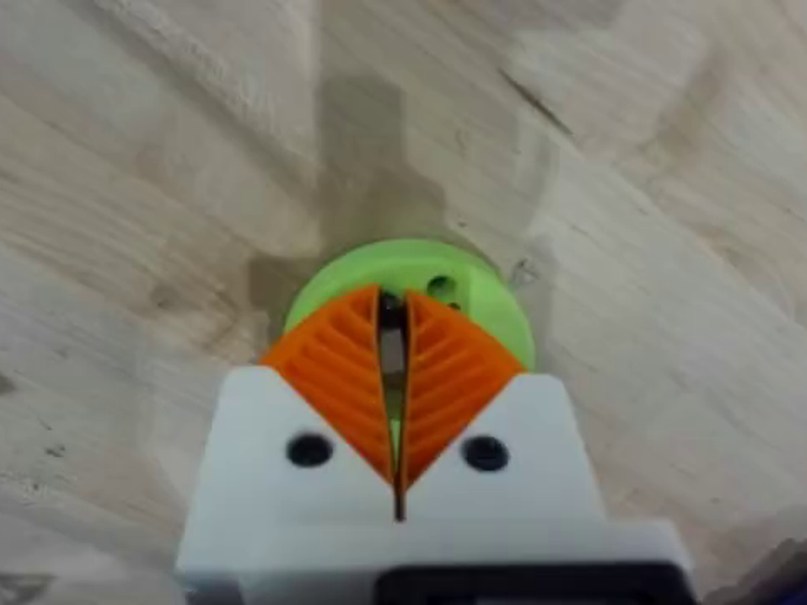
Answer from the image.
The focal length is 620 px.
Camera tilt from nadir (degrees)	28
